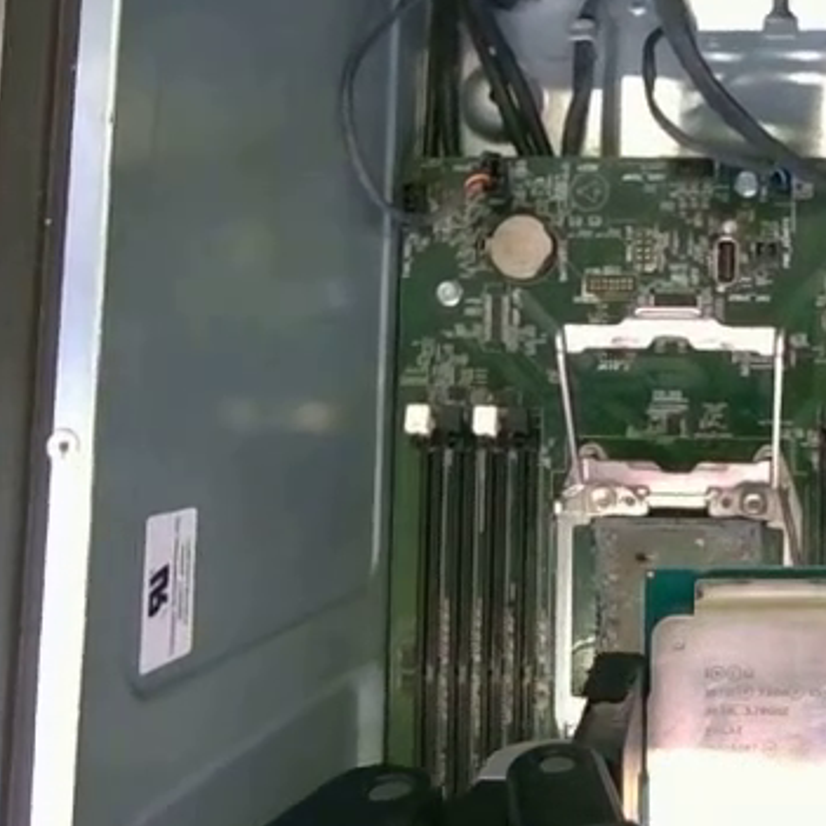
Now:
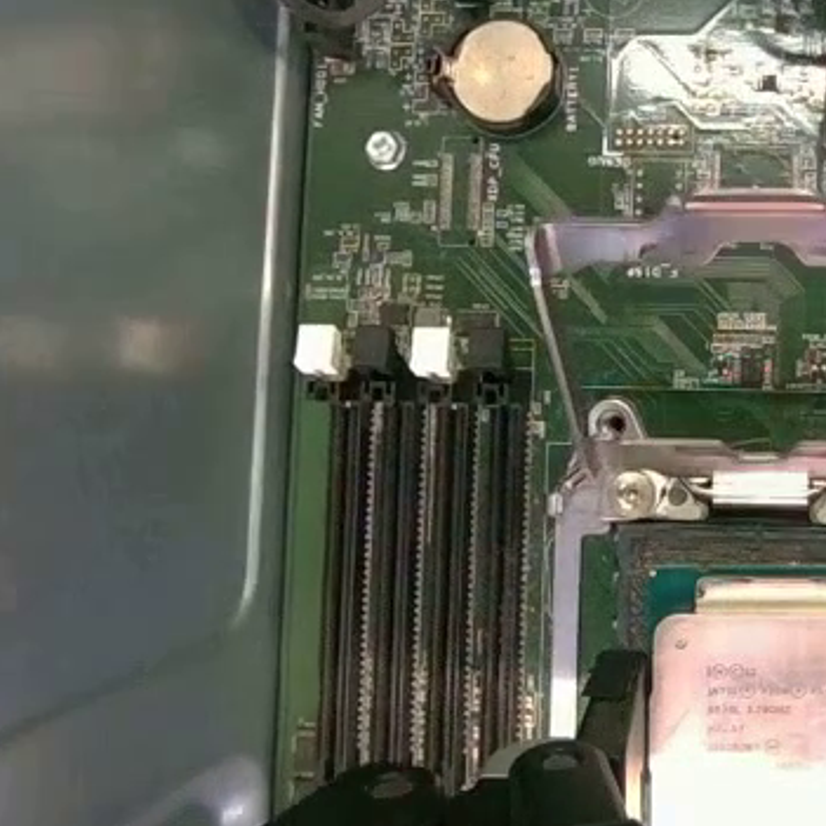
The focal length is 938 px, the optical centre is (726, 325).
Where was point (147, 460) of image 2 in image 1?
[332, 486]
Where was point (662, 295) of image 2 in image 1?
[618, 380]
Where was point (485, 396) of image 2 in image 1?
[515, 444]
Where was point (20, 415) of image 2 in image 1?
[289, 466]
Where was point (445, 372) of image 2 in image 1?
[493, 432]
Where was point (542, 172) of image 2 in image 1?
[545, 306]
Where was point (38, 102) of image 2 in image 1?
[295, 306]
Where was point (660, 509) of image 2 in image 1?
[619, 509]
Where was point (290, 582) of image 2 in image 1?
[396, 557]
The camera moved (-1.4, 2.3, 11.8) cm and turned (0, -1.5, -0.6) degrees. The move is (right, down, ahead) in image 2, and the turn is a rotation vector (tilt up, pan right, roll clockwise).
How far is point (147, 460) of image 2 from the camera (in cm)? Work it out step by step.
Match in image 1: (332, 486)
Lens distortion: small
Corrected for the turn = (332, 486) rotated by (0, 1.5, 0.6) degrees = (359, 480)
Disparity in x = 359 - 147 = 212 px
Pixels from centre = 359 - 726 = -367 px
Depth = (focal length * move right - pixels from centre * move ahead) / disparity = (938 * (-1.4) - (-367) * 11.8) / 212 = (-1313.2 - (-4330.6)) / 212 = 3017.4 / 212 = 14.2 cm
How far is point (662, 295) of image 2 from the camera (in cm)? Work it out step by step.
Match in image 1: (618, 380)
Lens distortion: small
Corrected for the turn = (618, 380) rotated by (0, 1.5, 0.6) degrees = (642, 379)
Disparity in y = 379 - 295 = 84 px
Pixels from centre = 379 - 325 = 54 px
Depth = (focal length * move down - pixels from centre * move ahead) / disparity = (938 * 2.3 - 54 * 11.8) / 84 = (2157.4 - 637.2) / 84 = 1520.2 / 84 = 18.1 cm
